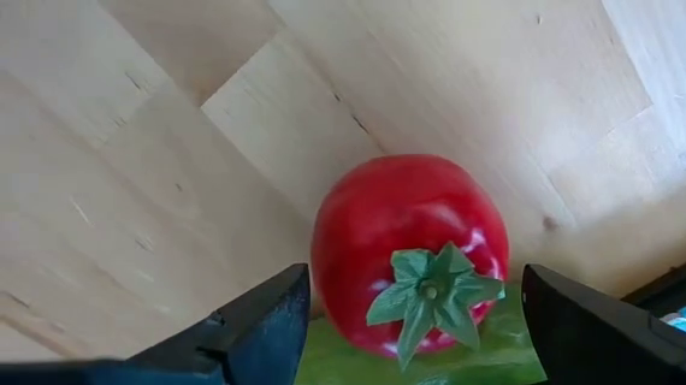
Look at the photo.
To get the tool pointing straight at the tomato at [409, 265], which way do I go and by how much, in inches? 0.1 to the left; 0.2 up
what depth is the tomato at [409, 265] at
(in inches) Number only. 4.2
